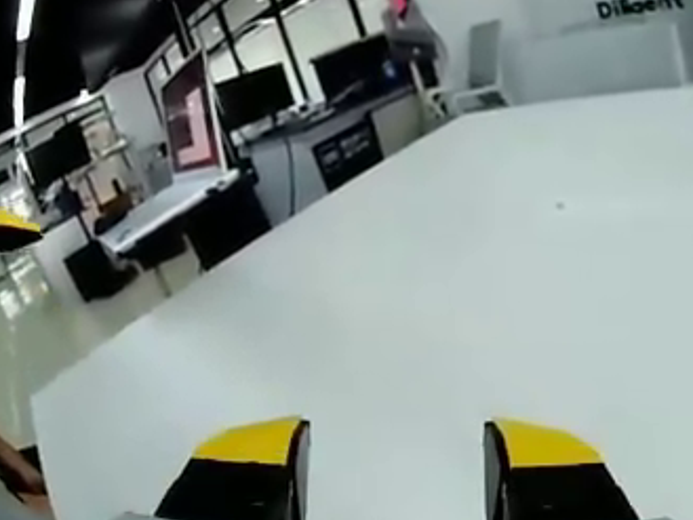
Work out how far the point at (226,390) is from the camera's viewpoint. Measure in mm. Answer in a sentence. The point at (226,390) appears at a camera distance of 388 millimeters.
Out of the point at (220,49) and the point at (298,411), which is closer in? Answer in a sentence. In this photo, of the point at (220,49) and the point at (298,411), the one closer to the camera is the point at (298,411).
How far would I have to move to get from the point at (220,49) to the point at (30,95) in a straight line (mm)? Answer in a sentence. The point at (30,95) lies at a distance from the point at (220,49) of about 2401 millimeters.
If I'm looking through this camera, how far away is the point at (30,95) (mm)? Answer in a sentence. In camera coordinates, the point at (30,95) has a depth of 3965 millimeters.
camera to the point at (569,161) distance pls
Measure in mm. Answer in a sentence. The point at (569,161) is at a depth of 585 millimeters.
Quick one: how much further out is the point at (691,7) than the point at (15,220) (mm)? Answer in a sentence. The camera's distance to the point at (691,7) is greater than its distance to the point at (15,220) by 1235 millimeters.
Distance of the point at (691,7) relative to the point at (226,390) (mm)? Answer in a sentence. In the real scene, the point at (226,390) and the point at (691,7) are separated by 2572 millimeters, point to point.
What's the straight distance from the point at (298,411) over to the point at (15,220) (mm)? Answer in a sentence. The 3D distance between the point at (298,411) and the point at (15,220) comes to 254 millimeters.
